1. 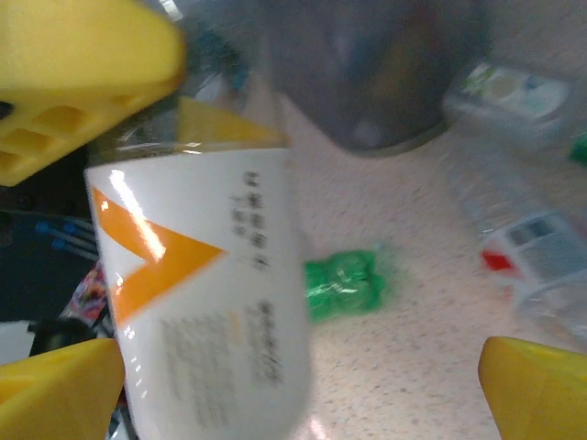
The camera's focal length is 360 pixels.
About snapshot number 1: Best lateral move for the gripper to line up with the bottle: right.
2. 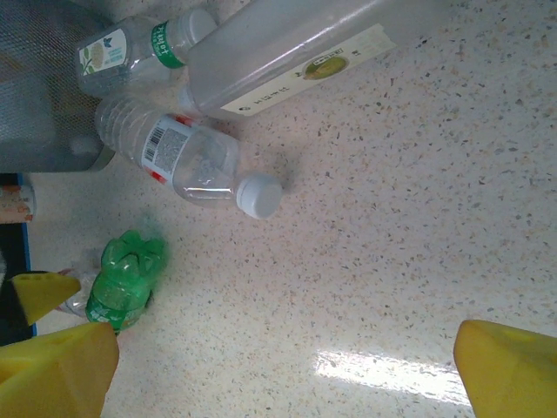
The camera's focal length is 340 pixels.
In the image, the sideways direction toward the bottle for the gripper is left.
